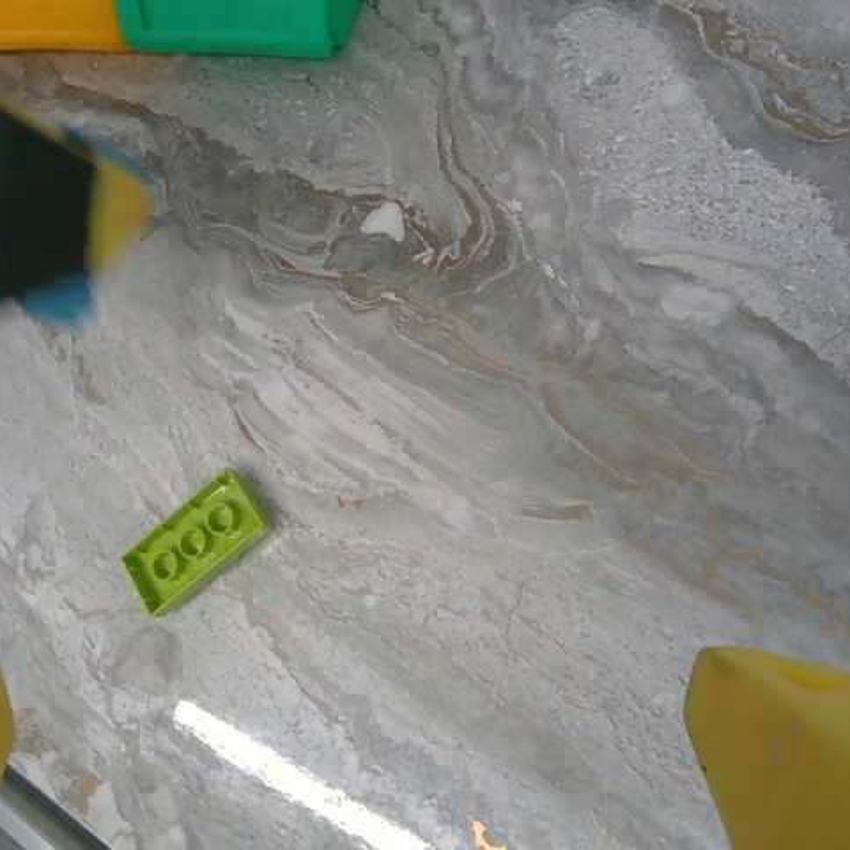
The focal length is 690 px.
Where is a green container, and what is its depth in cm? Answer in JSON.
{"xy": [254, 27], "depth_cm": 31.6}
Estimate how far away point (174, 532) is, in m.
0.301
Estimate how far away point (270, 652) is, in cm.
28.0
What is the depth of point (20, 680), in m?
0.320
